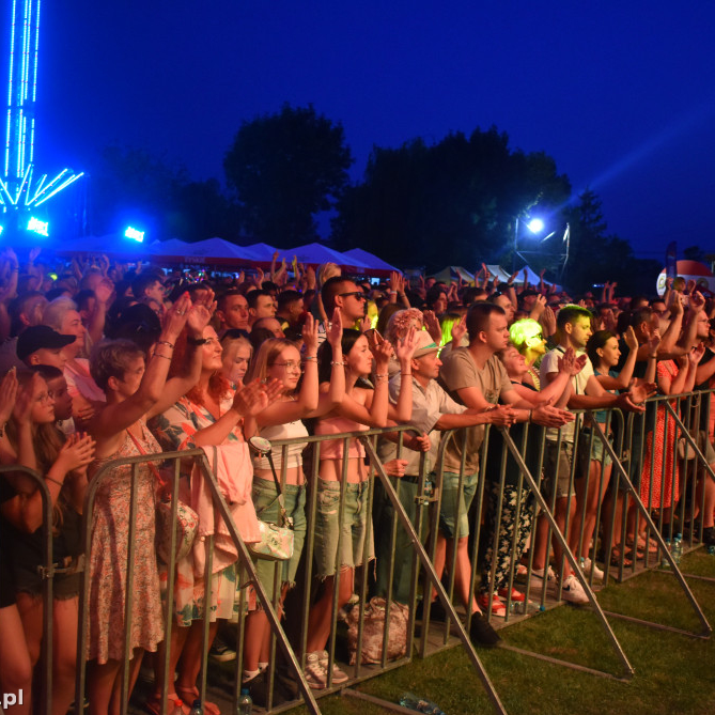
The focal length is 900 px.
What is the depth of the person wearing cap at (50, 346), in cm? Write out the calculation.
Edge pixels: (17, 340), (75, 340)
Actual span ≈ 28.1 cm
Span in the image = 75 - 17 = 58 px
Distance = focal length · actual span / span in the image = 900 · 28.1 / 58 = 436.0 cm
